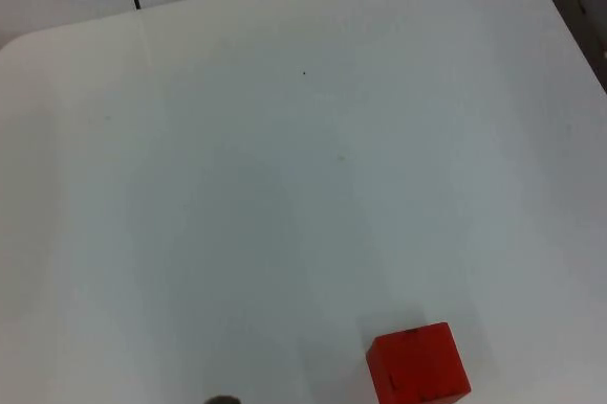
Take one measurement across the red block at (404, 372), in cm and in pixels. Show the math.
Real span ~ 6.1 cm
Edge pixels: (373, 381), (459, 357)
Span in pixels = sqrt((459 - 373)**2 + (381 - 357)**2) = 89 px
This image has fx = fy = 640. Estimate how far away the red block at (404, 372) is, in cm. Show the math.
Depth = focal length * real span / span in pixels = 640 * 6.1 / 89 = 43.9 cm
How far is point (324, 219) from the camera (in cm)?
51.3
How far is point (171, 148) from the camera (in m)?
0.542
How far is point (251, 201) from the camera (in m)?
0.520
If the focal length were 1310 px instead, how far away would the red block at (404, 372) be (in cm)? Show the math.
Depth = focal length * real span / span in pixels = 1310 * 6.1 / 89 = 89.8 cm
